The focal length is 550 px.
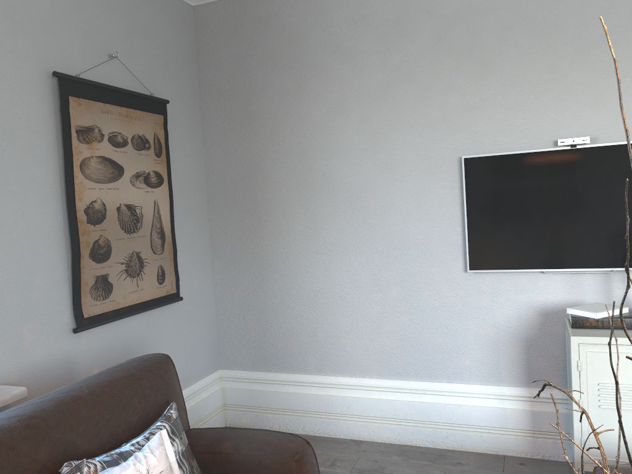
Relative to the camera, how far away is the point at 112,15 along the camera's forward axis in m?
2.74

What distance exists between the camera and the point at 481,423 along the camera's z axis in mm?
2899

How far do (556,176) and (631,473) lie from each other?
1.41m

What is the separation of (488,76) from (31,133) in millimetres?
2169

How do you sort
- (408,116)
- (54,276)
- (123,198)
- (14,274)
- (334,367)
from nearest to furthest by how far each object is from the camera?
(14,274), (54,276), (123,198), (408,116), (334,367)

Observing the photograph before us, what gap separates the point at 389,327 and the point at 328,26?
5.70 feet

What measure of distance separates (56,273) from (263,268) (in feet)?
4.20

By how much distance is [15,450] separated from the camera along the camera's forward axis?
146cm

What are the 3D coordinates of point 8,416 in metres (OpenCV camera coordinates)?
(-0.87, 0.52, 1.54)

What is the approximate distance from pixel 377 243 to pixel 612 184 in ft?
3.95

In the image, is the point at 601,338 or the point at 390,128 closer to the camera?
the point at 601,338

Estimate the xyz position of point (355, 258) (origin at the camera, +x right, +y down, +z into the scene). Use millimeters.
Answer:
(228, 142, 3136)

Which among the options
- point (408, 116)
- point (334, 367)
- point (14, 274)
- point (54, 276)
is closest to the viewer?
point (14, 274)

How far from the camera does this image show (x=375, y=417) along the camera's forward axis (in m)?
3.12

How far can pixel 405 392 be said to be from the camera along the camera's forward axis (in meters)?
3.06

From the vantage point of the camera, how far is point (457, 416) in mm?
2945

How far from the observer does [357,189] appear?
310cm

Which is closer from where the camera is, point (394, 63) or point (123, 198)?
point (123, 198)

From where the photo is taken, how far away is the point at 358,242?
3.12 metres

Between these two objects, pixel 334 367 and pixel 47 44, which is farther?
pixel 334 367

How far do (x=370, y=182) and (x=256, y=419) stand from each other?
1626 mm

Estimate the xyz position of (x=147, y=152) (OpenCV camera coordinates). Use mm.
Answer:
(-890, -429, 2885)

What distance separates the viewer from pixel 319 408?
3238 millimetres
